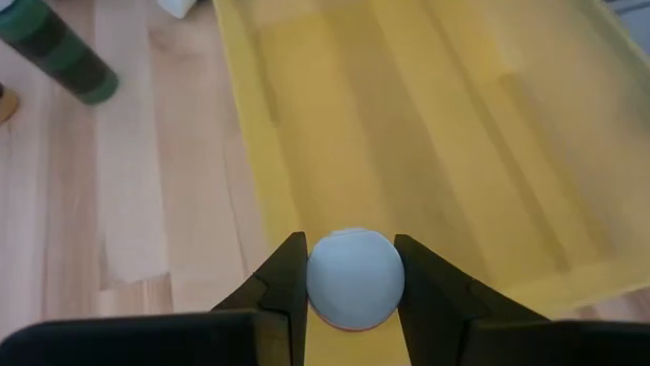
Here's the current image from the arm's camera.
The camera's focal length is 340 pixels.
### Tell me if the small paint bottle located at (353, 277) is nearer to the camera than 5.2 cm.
No.

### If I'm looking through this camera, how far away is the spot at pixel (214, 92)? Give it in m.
0.246 m.

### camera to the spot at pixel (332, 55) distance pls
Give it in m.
0.246 m.

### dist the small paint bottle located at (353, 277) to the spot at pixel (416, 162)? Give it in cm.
13.7 cm.

